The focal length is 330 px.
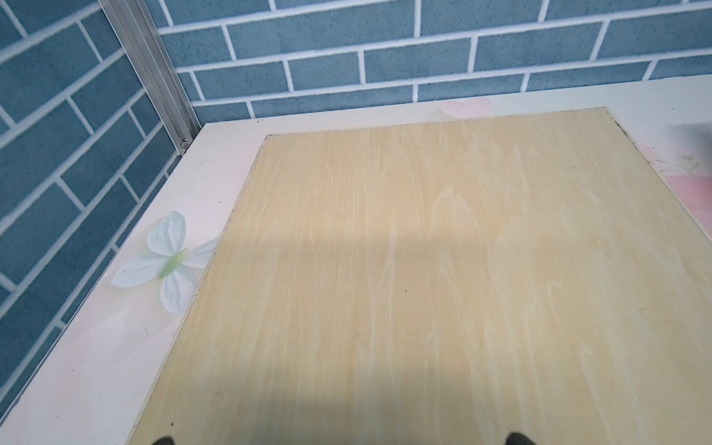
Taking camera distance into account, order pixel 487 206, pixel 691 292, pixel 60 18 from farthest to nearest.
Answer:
1. pixel 60 18
2. pixel 487 206
3. pixel 691 292

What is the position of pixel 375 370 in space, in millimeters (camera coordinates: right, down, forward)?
(10, 72, 165)

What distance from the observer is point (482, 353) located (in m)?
0.165

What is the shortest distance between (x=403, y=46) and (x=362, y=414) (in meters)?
0.361

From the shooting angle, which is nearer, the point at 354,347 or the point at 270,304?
the point at 354,347

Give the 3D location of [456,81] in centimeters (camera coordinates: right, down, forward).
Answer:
(11.6, -15.3, 40.8)

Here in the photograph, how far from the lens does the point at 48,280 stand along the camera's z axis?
275 mm

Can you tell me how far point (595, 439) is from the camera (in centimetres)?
13.5

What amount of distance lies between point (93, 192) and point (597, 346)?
1.405 ft

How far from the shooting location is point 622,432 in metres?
0.136

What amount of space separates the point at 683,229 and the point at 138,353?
13.63 inches

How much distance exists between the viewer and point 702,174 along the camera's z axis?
25.3cm

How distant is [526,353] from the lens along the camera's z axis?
0.163 metres

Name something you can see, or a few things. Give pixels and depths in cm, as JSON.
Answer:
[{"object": "board", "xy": [439, 268], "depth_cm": 20.5}]

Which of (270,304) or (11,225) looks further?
(11,225)

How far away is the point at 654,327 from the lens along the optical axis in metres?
0.167

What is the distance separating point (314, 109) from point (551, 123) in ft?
0.881

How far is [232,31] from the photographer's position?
393mm
